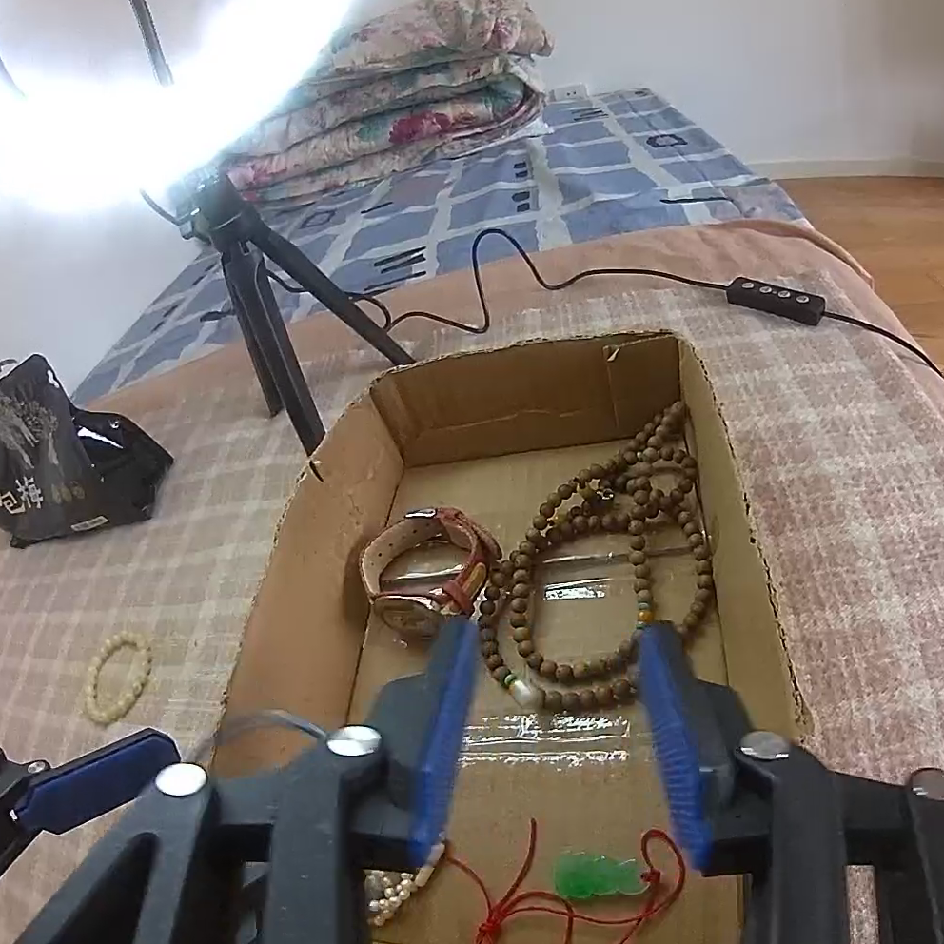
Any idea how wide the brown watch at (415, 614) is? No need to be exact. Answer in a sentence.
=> My estimate is 0.06 m.
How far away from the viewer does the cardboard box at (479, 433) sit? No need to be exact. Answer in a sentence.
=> The depth is 0.31 m.
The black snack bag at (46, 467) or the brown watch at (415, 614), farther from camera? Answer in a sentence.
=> The black snack bag is the farther one.
